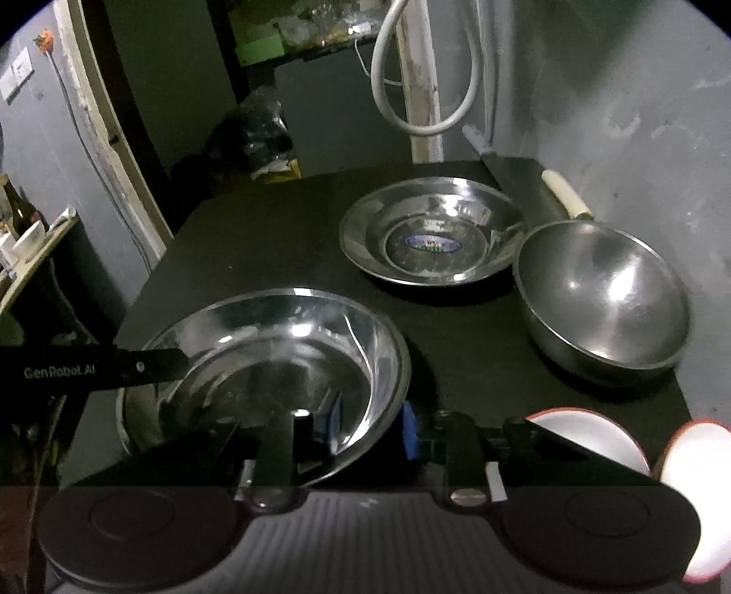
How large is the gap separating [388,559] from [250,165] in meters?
1.72

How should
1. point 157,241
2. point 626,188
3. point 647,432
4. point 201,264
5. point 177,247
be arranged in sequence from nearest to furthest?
1. point 647,432
2. point 626,188
3. point 201,264
4. point 177,247
5. point 157,241

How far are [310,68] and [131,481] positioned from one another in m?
1.05

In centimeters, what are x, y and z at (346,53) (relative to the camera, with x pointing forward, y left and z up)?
(75.2, 6.8, 74.6)

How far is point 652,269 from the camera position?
0.17 meters

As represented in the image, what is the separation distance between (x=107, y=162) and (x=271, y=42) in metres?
1.21

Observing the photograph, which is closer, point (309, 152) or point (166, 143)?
point (309, 152)

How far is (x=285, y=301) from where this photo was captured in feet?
0.71

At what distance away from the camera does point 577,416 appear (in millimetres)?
130

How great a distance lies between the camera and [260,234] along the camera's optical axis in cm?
34.2

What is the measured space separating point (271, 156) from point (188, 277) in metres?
1.37

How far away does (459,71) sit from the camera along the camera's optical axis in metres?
0.48

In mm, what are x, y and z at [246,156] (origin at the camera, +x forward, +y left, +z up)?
(1421, 597, 763)

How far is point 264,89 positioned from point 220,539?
6.158ft

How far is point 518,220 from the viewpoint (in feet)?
0.83

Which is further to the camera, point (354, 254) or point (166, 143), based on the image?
point (166, 143)

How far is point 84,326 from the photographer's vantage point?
34.62 inches

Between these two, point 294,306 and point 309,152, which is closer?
point 294,306

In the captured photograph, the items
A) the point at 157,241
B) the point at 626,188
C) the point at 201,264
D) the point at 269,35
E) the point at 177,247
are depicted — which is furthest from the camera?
the point at 269,35

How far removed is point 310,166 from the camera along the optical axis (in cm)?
103.4

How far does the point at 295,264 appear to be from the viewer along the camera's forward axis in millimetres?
295

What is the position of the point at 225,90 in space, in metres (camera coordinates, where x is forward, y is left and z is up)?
(1.440, 0.803, 1.241)

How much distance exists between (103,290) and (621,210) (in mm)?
1294
